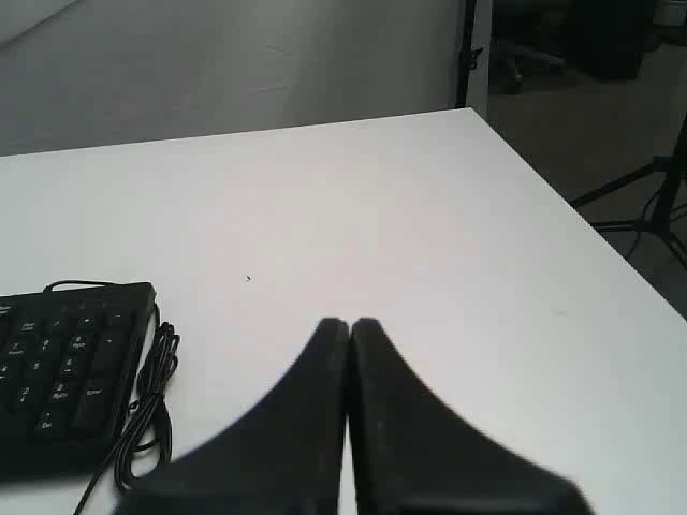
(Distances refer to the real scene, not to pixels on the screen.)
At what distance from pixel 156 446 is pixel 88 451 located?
1.28 inches

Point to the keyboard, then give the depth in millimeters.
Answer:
(70, 370), 297 millimeters

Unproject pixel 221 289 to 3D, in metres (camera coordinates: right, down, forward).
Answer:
(-0.089, 0.039, 0.388)

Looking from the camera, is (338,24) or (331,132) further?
(338,24)

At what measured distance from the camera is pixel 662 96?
240.6 cm

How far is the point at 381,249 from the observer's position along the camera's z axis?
16.49 inches

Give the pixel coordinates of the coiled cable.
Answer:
[151,402]

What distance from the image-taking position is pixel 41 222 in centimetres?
47.8

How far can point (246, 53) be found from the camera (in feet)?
3.135

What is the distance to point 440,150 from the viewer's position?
1.847ft

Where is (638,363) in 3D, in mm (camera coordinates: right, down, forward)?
(173, 75, 313)

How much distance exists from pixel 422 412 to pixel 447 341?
0.266m

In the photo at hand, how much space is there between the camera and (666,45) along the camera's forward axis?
3.043 metres

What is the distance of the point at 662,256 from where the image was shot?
1411 millimetres

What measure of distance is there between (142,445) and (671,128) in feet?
7.812

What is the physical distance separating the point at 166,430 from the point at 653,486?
0.242 m

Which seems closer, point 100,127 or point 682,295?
point 100,127

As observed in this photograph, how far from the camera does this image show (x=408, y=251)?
1.360ft

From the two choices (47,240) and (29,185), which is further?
(29,185)
